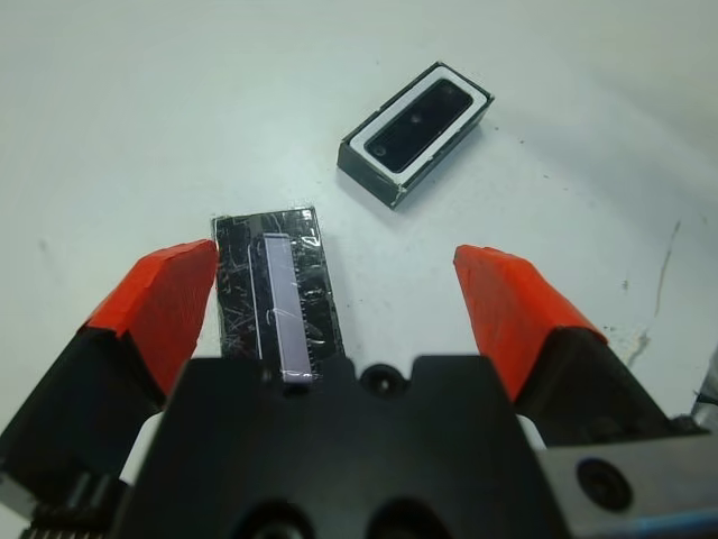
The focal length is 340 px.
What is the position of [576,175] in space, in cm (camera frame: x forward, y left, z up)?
(24.5, -17.4, 7.8)

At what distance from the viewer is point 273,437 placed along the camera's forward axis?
4.8 cm

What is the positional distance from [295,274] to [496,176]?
0.547 ft

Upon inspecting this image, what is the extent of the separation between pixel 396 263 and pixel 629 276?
15.5cm

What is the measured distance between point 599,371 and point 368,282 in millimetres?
142

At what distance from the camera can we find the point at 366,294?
0.200 m

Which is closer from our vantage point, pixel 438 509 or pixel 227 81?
pixel 438 509

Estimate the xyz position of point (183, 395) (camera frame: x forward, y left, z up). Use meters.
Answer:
(0.053, 0.024, -0.018)

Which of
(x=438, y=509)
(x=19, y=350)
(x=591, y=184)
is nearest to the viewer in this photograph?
(x=438, y=509)

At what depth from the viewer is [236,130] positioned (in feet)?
0.767

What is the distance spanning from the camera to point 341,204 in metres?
0.220

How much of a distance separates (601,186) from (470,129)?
0.104 meters

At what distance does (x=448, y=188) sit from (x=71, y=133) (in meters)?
0.256

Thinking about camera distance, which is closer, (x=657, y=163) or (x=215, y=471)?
(x=215, y=471)

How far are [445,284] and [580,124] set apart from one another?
187 mm

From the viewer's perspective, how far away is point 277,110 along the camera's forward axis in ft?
0.798

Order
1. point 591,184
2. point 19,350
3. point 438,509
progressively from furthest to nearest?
point 591,184
point 19,350
point 438,509

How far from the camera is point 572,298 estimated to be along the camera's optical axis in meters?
0.210

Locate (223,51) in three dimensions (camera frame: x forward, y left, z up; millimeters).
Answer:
(259, 88, 178)

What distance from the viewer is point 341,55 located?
0.268 meters

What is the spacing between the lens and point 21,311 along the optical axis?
181mm

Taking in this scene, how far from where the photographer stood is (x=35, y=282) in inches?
7.36

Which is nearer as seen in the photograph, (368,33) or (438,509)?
(438,509)
